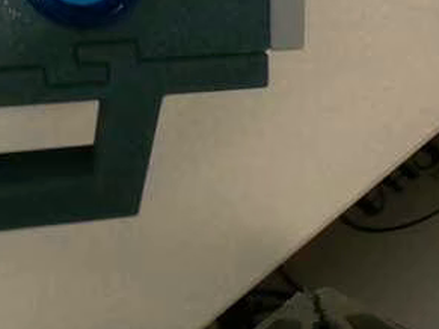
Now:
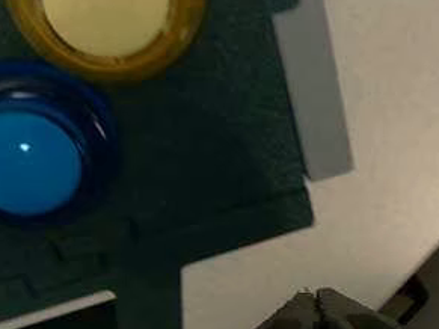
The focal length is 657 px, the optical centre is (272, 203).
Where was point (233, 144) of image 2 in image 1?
[222, 2]
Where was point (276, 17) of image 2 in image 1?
out of view
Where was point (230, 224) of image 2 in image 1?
[207, 67]
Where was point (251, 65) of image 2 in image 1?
out of view
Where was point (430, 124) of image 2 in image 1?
[353, 98]
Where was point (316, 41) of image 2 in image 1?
out of view
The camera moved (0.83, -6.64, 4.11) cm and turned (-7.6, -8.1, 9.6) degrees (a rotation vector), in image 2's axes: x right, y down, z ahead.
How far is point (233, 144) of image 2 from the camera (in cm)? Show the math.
Match in image 1: (222, 2)
Lens distortion: small
Without the rotation = (222, 2) rotated by (7.6, 8.1, -9.6) degrees = (273, -92)
Disparity in y = -92 − 144 = -236 px
Pixels from centre = -92 − 203 = -295 px
Depth = (focal length × move down − pixels from centre × move ahead) / disparity = (657 × (-6.64) − (-295) × 4.11) / (-236) = (-4362.48 − (-1212.45)) / (-236) = -3150.03 / (-236) = 13.3 cm
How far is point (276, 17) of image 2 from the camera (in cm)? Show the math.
Match in image 1: out of view, so can't triangulate
Depth by eye ≈ 12.2 cm
